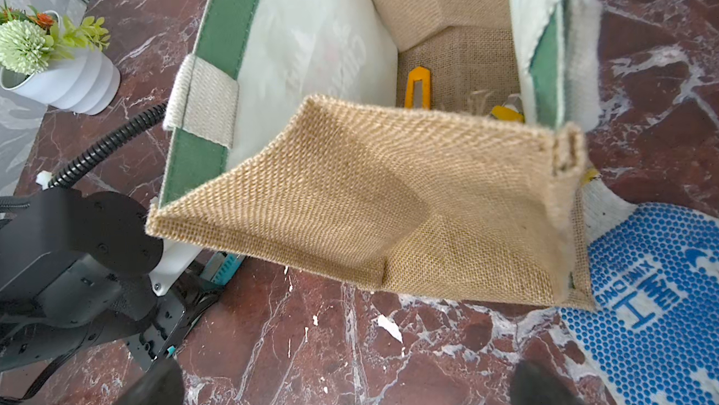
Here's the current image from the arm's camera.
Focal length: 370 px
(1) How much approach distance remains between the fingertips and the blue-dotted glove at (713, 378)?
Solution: about 9.3 cm
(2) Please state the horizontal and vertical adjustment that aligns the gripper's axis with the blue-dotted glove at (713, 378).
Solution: 23.4 cm to the right, 13.0 cm down
